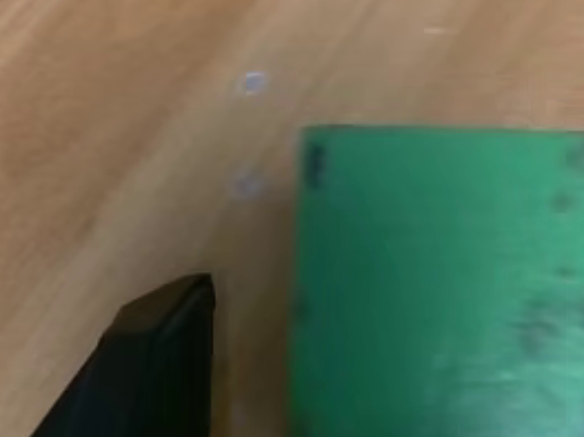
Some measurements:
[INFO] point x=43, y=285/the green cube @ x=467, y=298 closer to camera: green cube @ x=467, y=298
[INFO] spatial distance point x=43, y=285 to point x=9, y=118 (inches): 1
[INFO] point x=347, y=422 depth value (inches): 4
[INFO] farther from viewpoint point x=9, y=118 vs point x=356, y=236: point x=9, y=118
